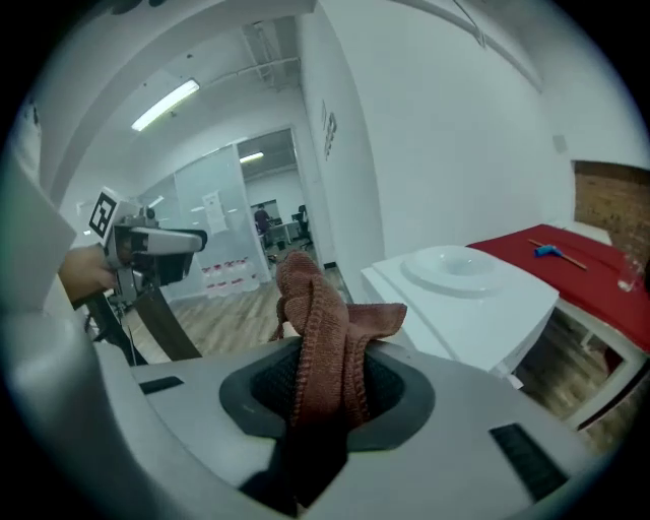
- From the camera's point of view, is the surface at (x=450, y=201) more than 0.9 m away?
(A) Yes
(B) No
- (B) No
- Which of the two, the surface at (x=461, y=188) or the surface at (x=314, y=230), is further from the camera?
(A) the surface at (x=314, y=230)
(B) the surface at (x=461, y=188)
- (A) the surface at (x=314, y=230)
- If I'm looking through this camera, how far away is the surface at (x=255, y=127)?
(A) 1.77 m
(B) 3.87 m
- (A) 1.77 m
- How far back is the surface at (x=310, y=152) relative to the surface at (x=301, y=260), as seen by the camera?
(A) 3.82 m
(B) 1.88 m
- (B) 1.88 m
